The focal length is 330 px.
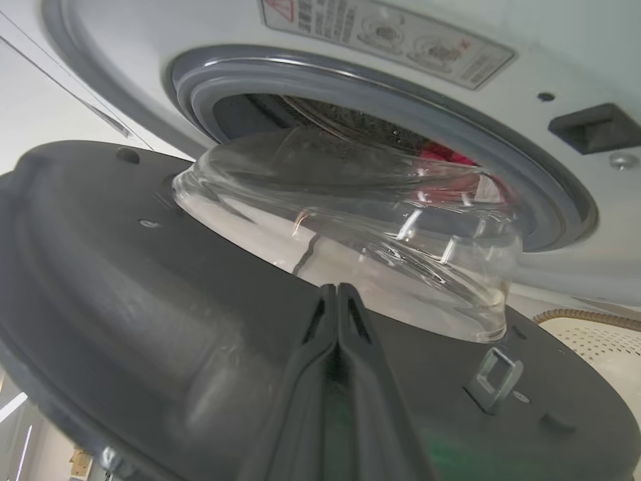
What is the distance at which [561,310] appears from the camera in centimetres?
39.1

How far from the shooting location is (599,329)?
15.46 inches

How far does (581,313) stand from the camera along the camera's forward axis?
364mm

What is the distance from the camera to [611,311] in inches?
13.51

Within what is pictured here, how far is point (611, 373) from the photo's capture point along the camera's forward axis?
422 millimetres

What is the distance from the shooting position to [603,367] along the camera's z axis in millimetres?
431
